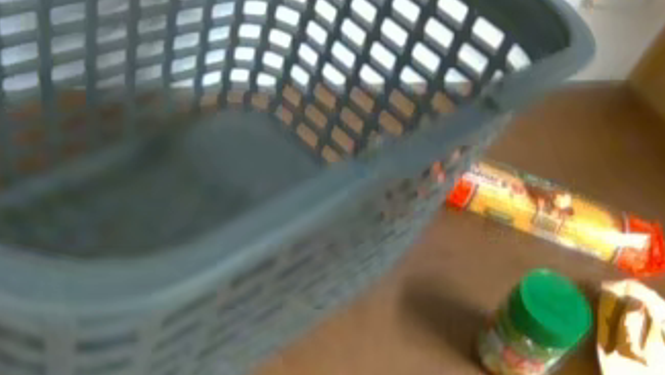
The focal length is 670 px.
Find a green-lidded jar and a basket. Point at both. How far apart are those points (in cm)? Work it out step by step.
Green-lidded jar: at (541, 324), depth ≈ 52.7 cm
Basket: at (146, 72), depth ≈ 55.8 cm
Offset across the image ≈ 38.3 cm
Depth offset = 55.8 − 52.7 = 3.1 cm
Distance = √(offset across the image² + depth offset²) = √(38.3² + 3.1²) = 38.4 cm
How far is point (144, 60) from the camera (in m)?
0.550
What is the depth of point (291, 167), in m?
0.633
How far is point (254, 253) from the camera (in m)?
0.235
